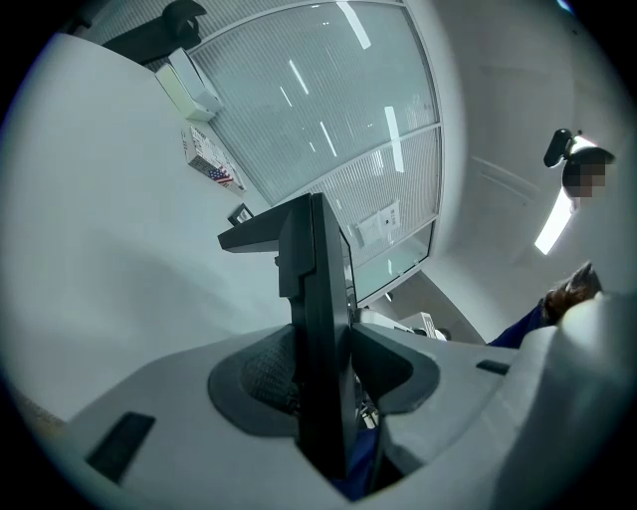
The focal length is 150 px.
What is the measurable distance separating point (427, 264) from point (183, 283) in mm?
3102

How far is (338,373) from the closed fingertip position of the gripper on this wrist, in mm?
37

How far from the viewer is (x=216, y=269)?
0.227 metres

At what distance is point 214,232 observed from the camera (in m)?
0.271

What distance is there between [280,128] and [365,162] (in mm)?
624

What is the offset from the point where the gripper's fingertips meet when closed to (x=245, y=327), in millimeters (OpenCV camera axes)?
(-130, 67, 107)

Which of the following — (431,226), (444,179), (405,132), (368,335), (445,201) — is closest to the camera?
(368,335)

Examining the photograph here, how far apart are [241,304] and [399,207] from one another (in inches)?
60.64

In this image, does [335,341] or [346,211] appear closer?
[335,341]

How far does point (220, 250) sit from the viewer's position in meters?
0.263

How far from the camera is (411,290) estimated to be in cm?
344.4

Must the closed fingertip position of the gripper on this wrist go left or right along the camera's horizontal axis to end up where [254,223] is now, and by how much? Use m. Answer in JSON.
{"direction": "left", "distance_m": 0.067}

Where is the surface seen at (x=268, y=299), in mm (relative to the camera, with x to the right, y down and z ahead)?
(-122, 108, 334)

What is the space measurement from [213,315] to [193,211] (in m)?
0.200

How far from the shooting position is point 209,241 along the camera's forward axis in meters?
0.243

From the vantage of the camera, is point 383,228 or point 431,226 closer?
point 383,228

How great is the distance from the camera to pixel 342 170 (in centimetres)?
96.3

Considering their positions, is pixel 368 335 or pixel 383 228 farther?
pixel 383 228

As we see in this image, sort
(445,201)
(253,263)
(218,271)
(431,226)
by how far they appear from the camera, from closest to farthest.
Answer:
(218,271) < (253,263) < (445,201) < (431,226)

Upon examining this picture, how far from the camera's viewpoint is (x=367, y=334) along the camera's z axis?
0.090 meters

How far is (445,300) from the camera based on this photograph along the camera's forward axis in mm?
2008

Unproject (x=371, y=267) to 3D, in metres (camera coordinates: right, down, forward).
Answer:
(0.681, 0.186, 1.925)

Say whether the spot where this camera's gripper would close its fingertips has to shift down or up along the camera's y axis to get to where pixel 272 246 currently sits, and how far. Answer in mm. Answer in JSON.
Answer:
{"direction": "up", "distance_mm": 59}

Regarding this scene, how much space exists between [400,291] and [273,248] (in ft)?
13.863

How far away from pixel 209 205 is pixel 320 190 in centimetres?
82.7

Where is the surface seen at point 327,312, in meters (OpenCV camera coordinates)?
(0.005, 0.039, 0.095)

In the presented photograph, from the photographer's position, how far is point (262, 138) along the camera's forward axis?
2.258 feet
